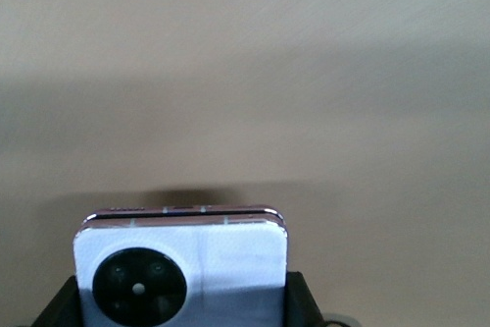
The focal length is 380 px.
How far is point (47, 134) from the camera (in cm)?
16.5
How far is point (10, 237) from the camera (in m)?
0.175
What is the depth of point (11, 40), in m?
0.156
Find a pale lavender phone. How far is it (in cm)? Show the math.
Pixel: (182, 277)
Opposite edges: (80, 292), (282, 292)
Size in pixels = 282 − 80 = 202 px
Real size ≈ 6.9 cm
Depth = focal length × real size / size in pixels = 380 × 6.9 / 202 = 13.0 cm
